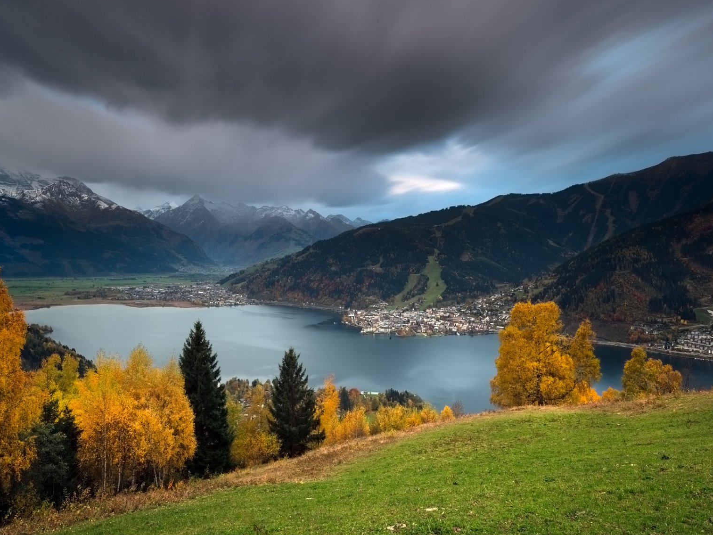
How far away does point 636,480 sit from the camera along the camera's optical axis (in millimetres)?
14351

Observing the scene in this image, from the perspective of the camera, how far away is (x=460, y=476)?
696 inches

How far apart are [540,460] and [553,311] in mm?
22270

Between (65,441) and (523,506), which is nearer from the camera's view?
(523,506)

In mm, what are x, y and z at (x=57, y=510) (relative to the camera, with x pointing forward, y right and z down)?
(23240, -17527, 14268)

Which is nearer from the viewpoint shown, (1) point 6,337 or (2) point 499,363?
(1) point 6,337

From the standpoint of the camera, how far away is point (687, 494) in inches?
506

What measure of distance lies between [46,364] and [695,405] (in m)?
78.6

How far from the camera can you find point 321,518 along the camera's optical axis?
14.3 m

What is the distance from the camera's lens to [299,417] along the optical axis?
39.5 meters

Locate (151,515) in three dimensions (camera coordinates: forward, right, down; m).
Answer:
(16.80, -8.65, 10.49)

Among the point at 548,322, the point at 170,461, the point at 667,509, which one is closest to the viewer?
the point at 667,509

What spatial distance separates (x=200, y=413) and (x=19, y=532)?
18350 millimetres

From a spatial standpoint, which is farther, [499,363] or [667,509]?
[499,363]

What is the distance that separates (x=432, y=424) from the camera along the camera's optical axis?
31115 mm

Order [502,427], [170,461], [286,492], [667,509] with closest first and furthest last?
[667,509], [286,492], [502,427], [170,461]

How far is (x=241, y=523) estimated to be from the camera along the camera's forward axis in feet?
47.1

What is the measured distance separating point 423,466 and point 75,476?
26.8 m

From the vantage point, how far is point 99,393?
31041 millimetres

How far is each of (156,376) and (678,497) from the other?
31.4 meters

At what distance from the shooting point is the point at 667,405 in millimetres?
24601

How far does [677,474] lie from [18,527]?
25.9 meters

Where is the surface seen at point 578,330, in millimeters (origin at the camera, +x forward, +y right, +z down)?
(42189, 22801, 6552)
